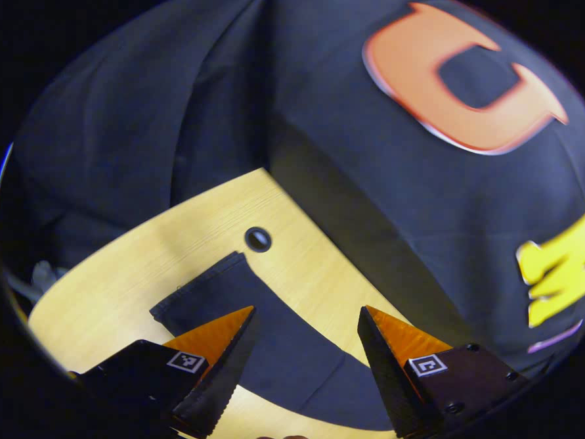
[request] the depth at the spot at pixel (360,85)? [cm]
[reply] Approximately 23.5 cm
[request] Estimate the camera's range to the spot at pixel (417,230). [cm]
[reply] Approximately 30.9 cm
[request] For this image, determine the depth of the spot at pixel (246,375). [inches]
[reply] Approximately 8.8 in
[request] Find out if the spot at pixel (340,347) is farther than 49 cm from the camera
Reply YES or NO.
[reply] NO
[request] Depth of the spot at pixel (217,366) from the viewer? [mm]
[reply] Approximately 69 mm
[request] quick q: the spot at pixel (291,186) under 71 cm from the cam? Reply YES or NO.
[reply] YES
